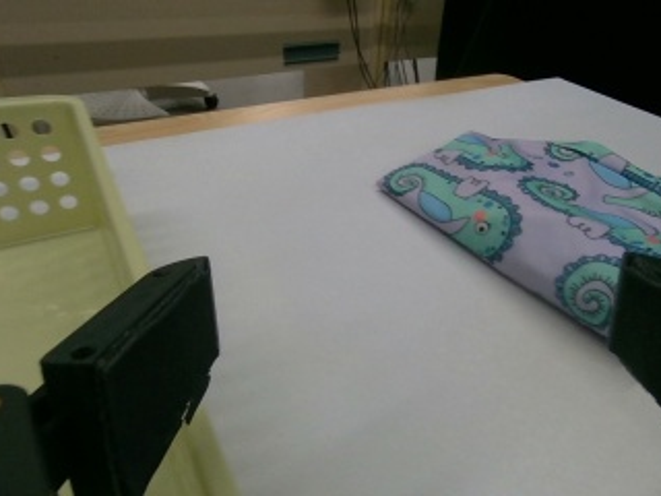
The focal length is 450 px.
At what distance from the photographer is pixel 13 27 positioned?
113.4 centimetres

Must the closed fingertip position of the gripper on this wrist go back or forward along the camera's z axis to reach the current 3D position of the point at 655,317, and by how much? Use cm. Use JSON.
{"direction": "back", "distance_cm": 3.8}

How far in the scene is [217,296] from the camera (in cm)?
25.6

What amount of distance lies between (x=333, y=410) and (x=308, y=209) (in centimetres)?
16.4

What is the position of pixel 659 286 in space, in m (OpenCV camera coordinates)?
(0.058, 0.007, 0.073)

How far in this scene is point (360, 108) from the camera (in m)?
0.490

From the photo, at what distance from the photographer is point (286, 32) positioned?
4.737 ft

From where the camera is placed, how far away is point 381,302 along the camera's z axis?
0.831 ft

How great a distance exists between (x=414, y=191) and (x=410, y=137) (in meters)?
0.133

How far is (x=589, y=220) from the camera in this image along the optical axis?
254mm

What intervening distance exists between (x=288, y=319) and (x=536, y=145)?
253mm

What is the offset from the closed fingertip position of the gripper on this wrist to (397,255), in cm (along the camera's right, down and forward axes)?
(2.5, -0.3, 17.6)

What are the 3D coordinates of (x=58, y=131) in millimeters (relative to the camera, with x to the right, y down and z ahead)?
(-150, -65, 261)

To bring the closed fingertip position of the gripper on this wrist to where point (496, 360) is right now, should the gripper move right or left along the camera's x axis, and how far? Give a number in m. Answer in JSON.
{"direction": "right", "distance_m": 0.066}

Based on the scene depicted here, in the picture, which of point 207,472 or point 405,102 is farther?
point 405,102

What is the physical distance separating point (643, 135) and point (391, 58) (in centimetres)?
133.3

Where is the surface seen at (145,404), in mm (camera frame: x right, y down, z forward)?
(-28, 23, 69)

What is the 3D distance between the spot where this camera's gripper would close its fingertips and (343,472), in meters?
0.105

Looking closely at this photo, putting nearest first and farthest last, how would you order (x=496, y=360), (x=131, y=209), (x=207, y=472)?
(x=207, y=472), (x=496, y=360), (x=131, y=209)

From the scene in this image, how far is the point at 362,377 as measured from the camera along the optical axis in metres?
0.213

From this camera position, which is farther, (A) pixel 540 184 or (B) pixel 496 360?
(A) pixel 540 184

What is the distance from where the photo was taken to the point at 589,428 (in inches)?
7.53

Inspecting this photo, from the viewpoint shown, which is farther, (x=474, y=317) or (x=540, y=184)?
(x=540, y=184)

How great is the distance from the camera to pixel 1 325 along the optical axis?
23.2 centimetres

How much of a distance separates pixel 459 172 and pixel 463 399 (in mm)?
178

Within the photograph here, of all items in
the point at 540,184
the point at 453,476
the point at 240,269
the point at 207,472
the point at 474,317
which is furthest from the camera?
the point at 540,184

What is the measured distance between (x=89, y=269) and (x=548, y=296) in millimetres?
260
